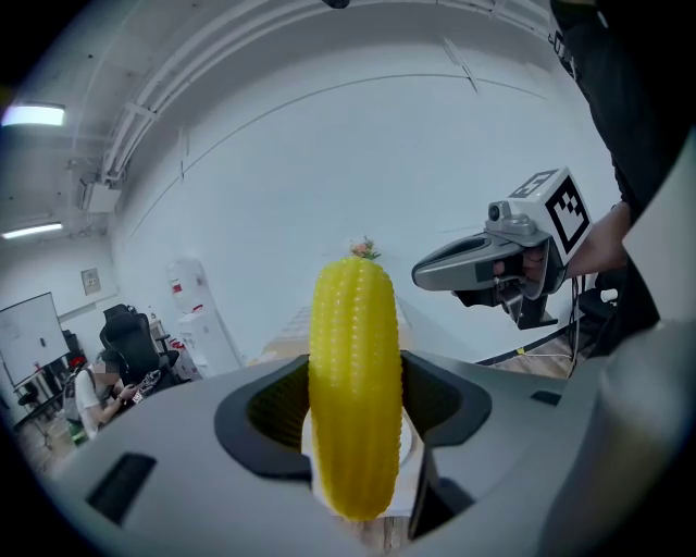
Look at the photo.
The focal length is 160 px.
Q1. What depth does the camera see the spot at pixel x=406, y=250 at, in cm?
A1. Its depth is about 87.2 cm.

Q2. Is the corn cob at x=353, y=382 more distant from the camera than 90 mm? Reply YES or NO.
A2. NO

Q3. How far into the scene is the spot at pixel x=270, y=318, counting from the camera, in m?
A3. Its depth is about 1.150 m.

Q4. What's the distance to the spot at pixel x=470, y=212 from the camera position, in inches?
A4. I'd say 29.7 in.

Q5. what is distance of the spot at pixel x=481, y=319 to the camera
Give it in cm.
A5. 86.4 cm or so.

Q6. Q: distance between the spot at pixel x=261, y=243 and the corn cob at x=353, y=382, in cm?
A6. My estimate is 115.7 cm.

